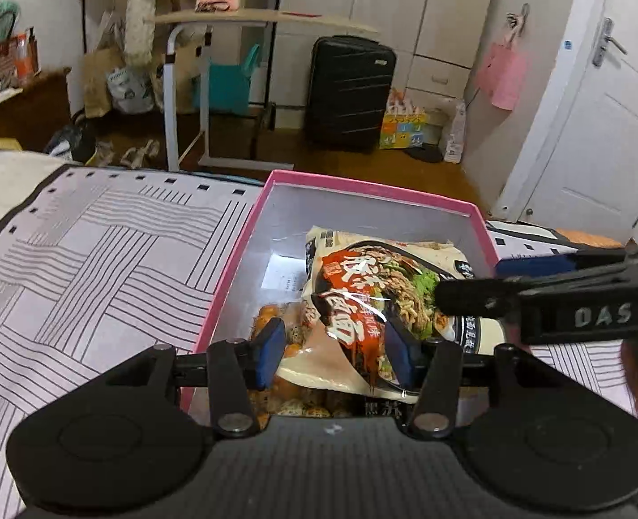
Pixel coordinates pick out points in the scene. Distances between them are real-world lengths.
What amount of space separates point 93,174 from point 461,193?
1.45m

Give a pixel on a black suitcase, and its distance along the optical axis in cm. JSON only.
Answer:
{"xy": [350, 92], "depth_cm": 134.0}

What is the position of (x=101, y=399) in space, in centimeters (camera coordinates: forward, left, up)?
(6.1, 5.0, -3.2)

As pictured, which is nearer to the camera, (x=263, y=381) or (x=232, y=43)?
(x=263, y=381)

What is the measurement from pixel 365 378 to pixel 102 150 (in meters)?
1.51

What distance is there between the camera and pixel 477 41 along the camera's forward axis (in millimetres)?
1356

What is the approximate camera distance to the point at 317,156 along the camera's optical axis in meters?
1.48

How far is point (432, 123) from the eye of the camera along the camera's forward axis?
166.3 cm

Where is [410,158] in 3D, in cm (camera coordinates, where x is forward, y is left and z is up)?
(161.6, -46.3, 51.1)

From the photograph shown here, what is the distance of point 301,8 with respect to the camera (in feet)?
3.98

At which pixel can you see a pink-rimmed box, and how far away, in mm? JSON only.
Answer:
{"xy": [233, 266], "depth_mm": 224}

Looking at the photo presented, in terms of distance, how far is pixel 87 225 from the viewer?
0.36 metres

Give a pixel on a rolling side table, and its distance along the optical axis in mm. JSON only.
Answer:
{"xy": [267, 17], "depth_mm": 635}

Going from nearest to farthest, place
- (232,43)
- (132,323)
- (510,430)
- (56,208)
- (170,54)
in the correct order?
(510,430) → (132,323) → (56,208) → (170,54) → (232,43)

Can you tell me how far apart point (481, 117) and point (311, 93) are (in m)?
0.85

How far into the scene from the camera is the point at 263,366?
0.10m

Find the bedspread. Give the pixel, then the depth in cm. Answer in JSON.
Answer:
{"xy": [95, 257], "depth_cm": 32.6}

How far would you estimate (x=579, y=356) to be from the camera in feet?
0.99

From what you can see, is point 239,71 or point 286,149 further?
point 286,149

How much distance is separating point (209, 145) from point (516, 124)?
4.240 ft

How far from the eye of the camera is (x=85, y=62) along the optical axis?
3.606 ft
